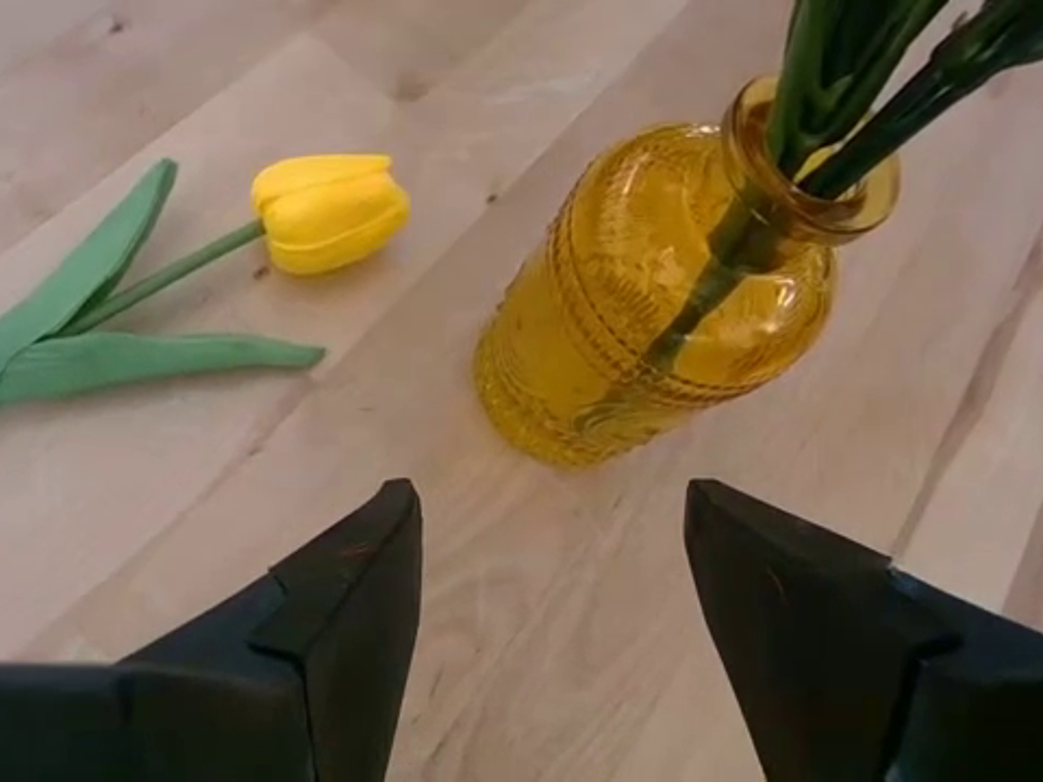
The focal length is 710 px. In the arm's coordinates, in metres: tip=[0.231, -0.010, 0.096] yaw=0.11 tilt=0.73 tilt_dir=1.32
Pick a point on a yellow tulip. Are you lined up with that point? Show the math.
Yellow tulip: pixel (329, 196)
Going straight down, the gripper lands at: (416, 574)
Gap right in the image ≈ -0.034 m
Gap up in the image ≈ 0.102 m
Image right, in the arm's axes = (cos(yaw), sin(yaw)) = (cos(0.11), sin(0.11)) = (0.994, 0.110)
Image up, in the arm's axes = (-sin(yaw), cos(yaw)) = (-0.110, 0.994)
Move = gap right * image right + gap up * image up = -0.034 * (0.994, 0.110) + 0.102 * (-0.110, 0.994) = (-0.045, 0.098) m
Target = tip + move = (0.231, -0.010) + (-0.045, 0.098) = (0.186, 0.088) m
Length of the move = sqrt((-0.045)^2 + 0.098^2) = 0.108 m
Lined up (within 0.02 m)? 0.108 >= 0.02, so no
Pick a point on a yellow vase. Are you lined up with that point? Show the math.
Yellow vase: pixel (646, 326)
Going straight down, the gripper lands at: (416, 574)
Gap right in the image ≈ 0.028 m
Gap up in the image ≈ 0.043 m
Image right, in the arm's axes = (cos(yaw), sin(yaw)) = (cos(0.11), sin(0.11)) = (0.994, 0.110)
Image up, in the arm's axes = (-sin(yaw), cos(yaw)) = (-0.110, 0.994)
Move = gap right * image right + gap up * image up = 0.028 * (0.994, 0.110) + 0.043 * (-0.110, 0.994) = (0.023, 0.046) m
Target = tip + move = (0.231, -0.010) + (0.023, 0.046) = (0.254, 0.036) m
Length of the move = sqrt(0.023^2 + 0.046^2) = 0.051 m
Lined up (within 0.02 m)? 0.051 >= 0.02, so no
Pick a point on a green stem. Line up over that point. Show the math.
Green stem: pixel (250, 231)
Going straight down, the gripper lands at: (416, 574)
Gap right in the image ≈ -0.055 m
Gap up in the image ≈ 0.095 m
Image right, in the arm's axes = (cos(yaw), sin(yaw)) = (cos(0.11), sin(0.11)) = (0.994, 0.110)
Image up, in the arm's axes = (-sin(yaw), cos(yaw)) = (-0.110, 0.994)
Move = gap right * image right + gap up * image up = -0.055 * (0.994, 0.110) + 0.095 * (-0.110, 0.994) = (-0.065, 0.088) m
Target = tip + move = (0.231, -0.010) + (-0.065, 0.088) = (0.166, 0.078) m
Length of the move = sqrt((-0.065)^2 + 0.088^2) = 0.109 m
Lined up to begin with (within 0.02 m)? 0.109 >= 0.02, so no
